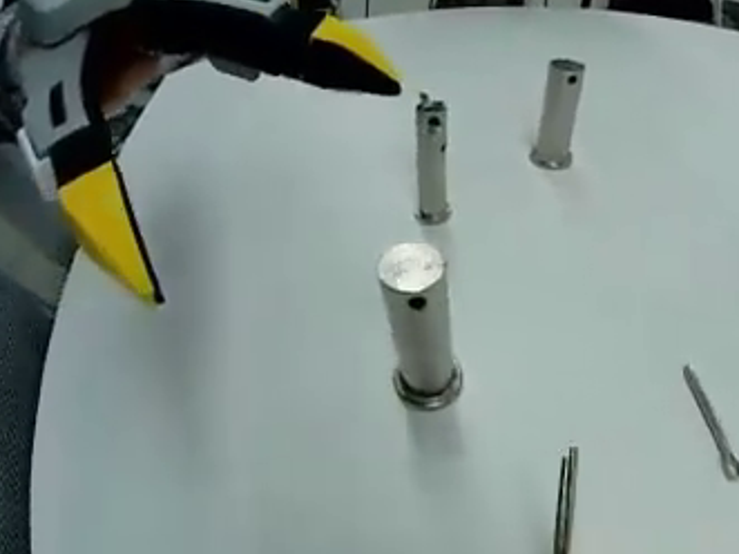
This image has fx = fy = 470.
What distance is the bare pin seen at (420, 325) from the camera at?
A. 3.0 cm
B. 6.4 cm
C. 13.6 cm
C
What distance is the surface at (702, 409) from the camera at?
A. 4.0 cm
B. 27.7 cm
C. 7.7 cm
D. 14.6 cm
D
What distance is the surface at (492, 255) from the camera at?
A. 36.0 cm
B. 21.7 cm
B
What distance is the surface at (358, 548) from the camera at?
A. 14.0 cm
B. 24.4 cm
A
